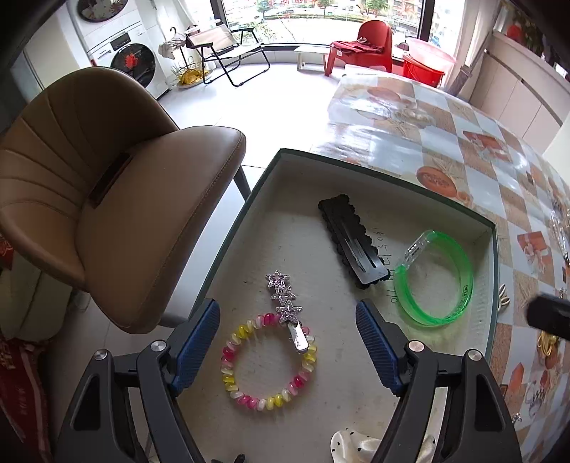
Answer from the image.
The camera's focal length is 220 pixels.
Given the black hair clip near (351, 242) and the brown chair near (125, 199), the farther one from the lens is the brown chair.
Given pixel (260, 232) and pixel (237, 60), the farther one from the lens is pixel (237, 60).
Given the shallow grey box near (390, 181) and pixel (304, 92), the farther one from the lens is pixel (304, 92).
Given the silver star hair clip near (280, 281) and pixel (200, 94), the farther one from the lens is pixel (200, 94).
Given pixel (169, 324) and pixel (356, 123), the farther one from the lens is pixel (169, 324).
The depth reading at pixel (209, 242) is 83.7 cm.
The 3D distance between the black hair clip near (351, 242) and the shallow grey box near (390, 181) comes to 6.0 cm.
